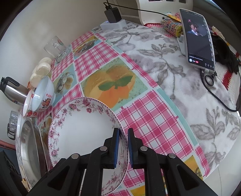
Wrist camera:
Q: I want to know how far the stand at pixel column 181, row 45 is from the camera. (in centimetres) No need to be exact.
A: 16 centimetres
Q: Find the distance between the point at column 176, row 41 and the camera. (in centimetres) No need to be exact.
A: 18 centimetres
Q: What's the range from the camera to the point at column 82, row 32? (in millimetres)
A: 378 millimetres
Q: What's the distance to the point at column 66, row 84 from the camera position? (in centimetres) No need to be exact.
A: 23 centimetres
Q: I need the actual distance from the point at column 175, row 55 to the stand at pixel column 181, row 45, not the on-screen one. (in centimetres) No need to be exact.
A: 6 centimetres
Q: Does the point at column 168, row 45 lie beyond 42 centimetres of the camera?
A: nope
